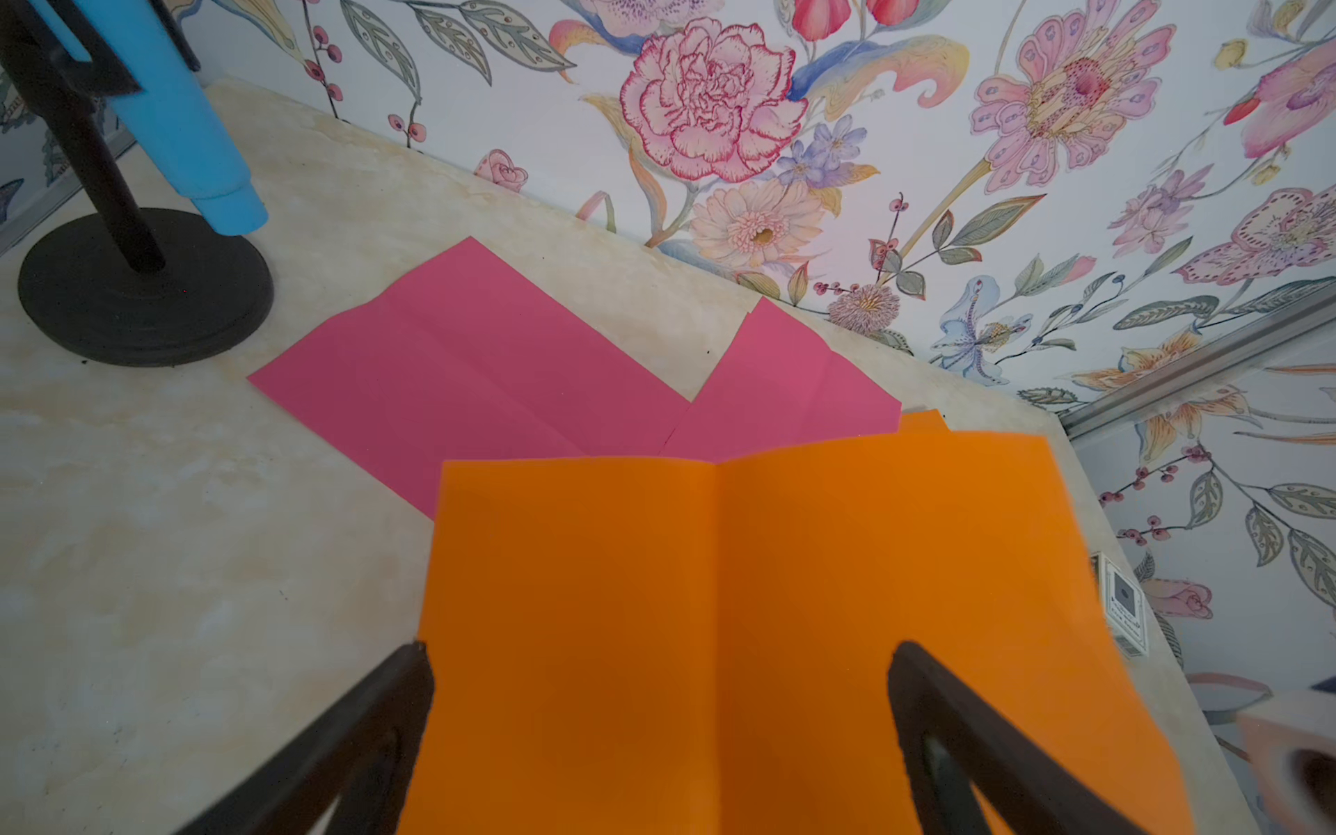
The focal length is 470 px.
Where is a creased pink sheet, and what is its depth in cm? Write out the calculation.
Position in the image: (461, 367)
Edge pixels: (396, 492), (545, 294)
Size in the image = sqrt((545 - 396)^2 + (492 - 294)^2) = 248 px
Physical size: about 20.2 cm
Distance from the camera = focal length * physical size / size in the image = 470 * 20.2 / 248 = 38.3 cm
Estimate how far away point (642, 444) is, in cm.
39.3
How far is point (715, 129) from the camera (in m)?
0.431
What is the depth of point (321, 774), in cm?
6.6
